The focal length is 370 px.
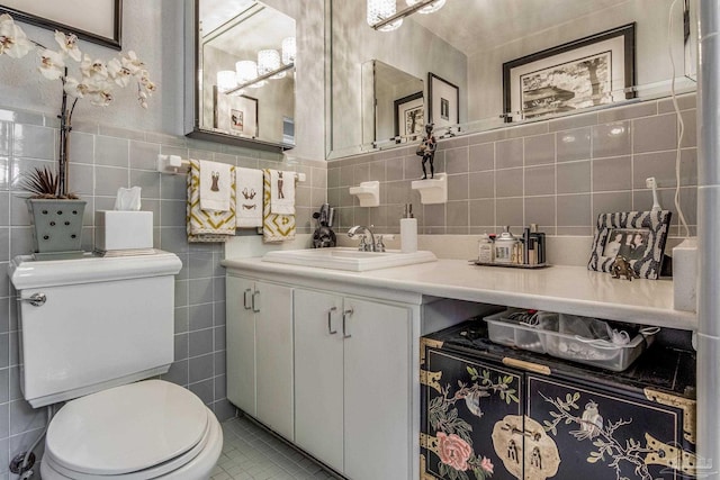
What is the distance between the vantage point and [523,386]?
3.00 feet

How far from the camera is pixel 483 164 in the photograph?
1594 mm

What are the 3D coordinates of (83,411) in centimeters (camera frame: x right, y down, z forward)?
(-80, 50, 108)

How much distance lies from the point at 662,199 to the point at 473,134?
720mm

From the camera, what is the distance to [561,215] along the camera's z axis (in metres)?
1.39

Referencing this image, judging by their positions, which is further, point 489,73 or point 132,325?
point 489,73

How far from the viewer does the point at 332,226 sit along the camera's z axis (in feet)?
7.38

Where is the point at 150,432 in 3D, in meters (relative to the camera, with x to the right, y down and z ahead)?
(-0.56, 0.51, 0.99)

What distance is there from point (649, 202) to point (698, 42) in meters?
0.70

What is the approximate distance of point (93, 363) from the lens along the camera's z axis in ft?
4.08

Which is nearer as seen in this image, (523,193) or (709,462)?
(709,462)

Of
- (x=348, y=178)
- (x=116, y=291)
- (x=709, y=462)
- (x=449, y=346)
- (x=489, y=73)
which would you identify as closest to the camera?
(x=709, y=462)

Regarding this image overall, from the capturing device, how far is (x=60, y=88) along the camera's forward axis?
1405 mm

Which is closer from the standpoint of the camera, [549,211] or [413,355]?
[413,355]

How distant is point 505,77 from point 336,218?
1.15 meters

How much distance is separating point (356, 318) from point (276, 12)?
66.3 inches

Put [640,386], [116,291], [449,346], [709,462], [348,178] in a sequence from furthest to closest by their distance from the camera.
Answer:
[348,178] → [116,291] → [449,346] → [640,386] → [709,462]

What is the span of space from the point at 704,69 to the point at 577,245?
815mm

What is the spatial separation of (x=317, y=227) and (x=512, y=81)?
4.10 feet

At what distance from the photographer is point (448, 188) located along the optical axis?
171 cm

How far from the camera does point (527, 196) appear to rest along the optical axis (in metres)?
1.47

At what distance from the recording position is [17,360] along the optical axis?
1.33 meters

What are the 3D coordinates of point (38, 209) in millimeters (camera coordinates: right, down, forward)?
(-1066, -101, 1237)
